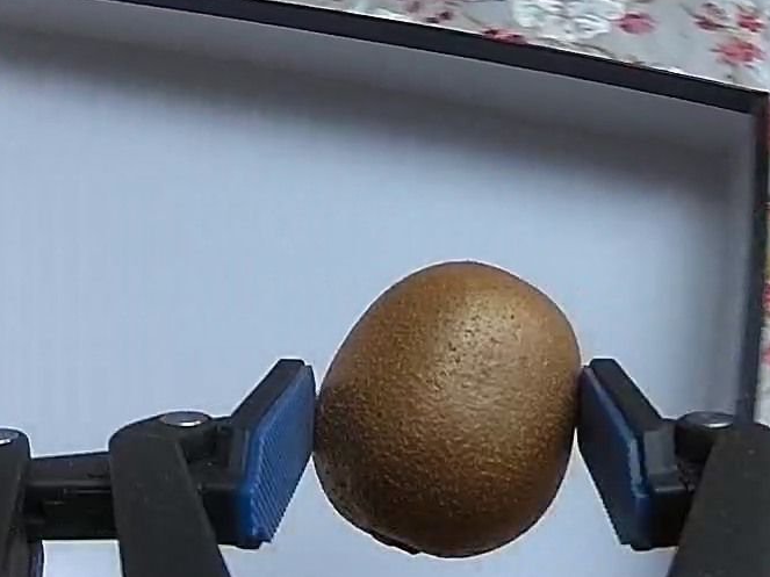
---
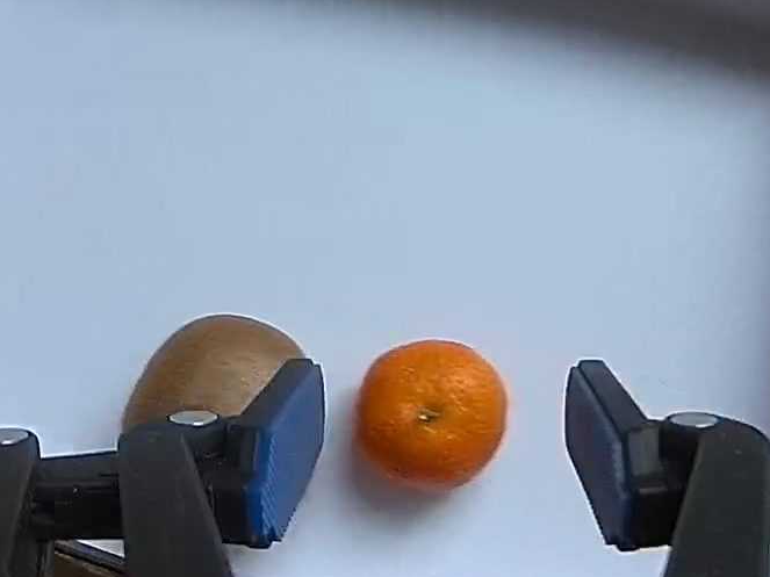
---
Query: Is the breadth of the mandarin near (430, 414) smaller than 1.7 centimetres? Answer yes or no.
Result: No.
